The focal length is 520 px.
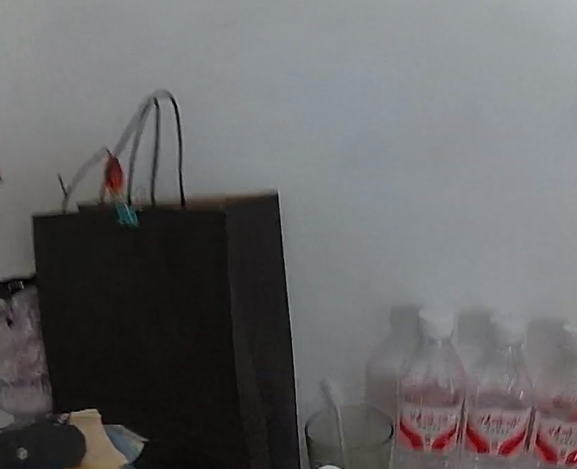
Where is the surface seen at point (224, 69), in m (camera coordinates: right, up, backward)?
(-0.064, 0.165, -0.494)

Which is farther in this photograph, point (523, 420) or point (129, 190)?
point (129, 190)

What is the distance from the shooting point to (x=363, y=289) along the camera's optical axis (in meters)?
0.481

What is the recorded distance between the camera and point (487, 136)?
0.415 m

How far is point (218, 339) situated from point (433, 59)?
29.7 cm

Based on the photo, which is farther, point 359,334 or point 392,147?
point 359,334

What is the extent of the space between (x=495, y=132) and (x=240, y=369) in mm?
292

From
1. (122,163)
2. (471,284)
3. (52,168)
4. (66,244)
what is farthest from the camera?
(52,168)

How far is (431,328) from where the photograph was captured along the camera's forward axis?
0.425 metres

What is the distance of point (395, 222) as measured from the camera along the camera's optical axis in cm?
45.9

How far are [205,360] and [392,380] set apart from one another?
0.184 meters

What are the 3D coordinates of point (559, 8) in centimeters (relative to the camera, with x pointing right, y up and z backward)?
(21.7, 20.7, -37.1)

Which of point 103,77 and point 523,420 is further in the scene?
point 103,77

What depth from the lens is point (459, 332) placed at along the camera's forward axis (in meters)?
0.437

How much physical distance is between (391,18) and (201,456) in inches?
16.98

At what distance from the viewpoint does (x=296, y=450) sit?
52.6 centimetres

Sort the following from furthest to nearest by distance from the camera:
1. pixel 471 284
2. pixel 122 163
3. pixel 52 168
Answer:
1. pixel 52 168
2. pixel 122 163
3. pixel 471 284

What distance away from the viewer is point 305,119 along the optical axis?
47.3 centimetres

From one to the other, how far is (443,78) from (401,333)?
0.777 feet

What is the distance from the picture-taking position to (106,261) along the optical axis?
465 millimetres

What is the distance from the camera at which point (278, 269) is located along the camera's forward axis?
0.484m

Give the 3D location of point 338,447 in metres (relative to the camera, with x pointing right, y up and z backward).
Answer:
(0.048, -0.210, -0.482)

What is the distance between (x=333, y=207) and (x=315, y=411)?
0.216 m
